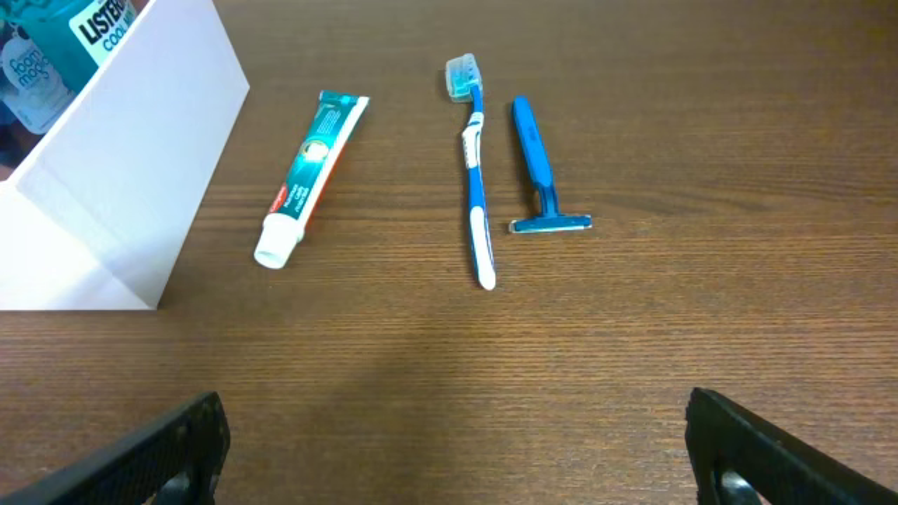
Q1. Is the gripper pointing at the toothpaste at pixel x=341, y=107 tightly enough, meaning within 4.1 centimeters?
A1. no

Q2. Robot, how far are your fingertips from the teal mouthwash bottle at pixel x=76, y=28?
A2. 25 centimeters

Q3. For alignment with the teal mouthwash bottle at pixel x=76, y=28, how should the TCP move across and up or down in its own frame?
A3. left by 18 centimeters, up by 8 centimeters

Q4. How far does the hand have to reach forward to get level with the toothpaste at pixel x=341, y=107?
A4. 25 centimeters

